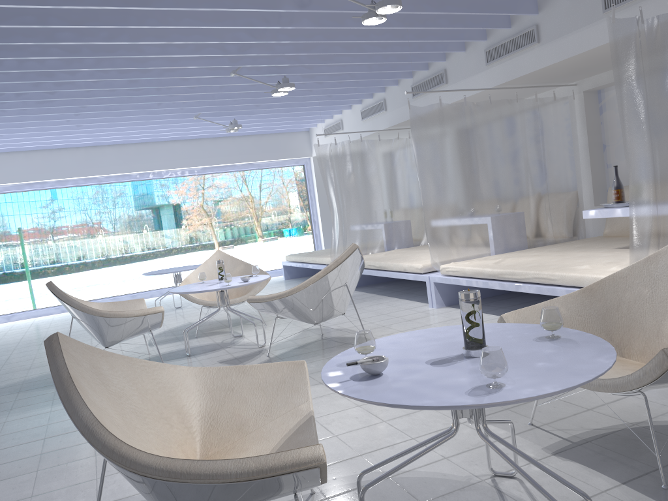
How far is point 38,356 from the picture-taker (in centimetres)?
547

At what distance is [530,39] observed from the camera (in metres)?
5.10

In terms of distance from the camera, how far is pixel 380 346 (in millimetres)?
1932

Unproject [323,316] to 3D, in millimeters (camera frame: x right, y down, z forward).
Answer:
(-73, 477, 4167)

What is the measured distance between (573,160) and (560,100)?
0.63 meters

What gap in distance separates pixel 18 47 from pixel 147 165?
15.7ft

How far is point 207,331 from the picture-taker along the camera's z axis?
5622 millimetres

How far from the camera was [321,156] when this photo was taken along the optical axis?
286 inches

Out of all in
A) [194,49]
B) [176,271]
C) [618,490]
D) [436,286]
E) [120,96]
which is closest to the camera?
[618,490]

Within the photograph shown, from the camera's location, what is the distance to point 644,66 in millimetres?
3282

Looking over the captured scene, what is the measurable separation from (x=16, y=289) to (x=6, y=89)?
5760 millimetres

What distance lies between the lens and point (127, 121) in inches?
288

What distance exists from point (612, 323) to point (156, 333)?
4585 millimetres

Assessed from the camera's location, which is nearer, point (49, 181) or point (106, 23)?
point (106, 23)

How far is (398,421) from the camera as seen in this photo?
2.67 metres

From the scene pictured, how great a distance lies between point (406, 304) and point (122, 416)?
4251 millimetres

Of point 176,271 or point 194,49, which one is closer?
point 194,49

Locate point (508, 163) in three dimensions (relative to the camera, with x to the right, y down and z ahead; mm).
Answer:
(1705, -851, 5652)

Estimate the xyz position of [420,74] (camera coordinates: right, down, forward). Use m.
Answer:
(1.01, -2.06, 6.77)

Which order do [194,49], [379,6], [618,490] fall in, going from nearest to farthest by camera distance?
1. [618,490]
2. [379,6]
3. [194,49]

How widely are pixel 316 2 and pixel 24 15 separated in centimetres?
196

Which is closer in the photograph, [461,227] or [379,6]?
[379,6]

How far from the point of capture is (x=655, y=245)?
3277 mm
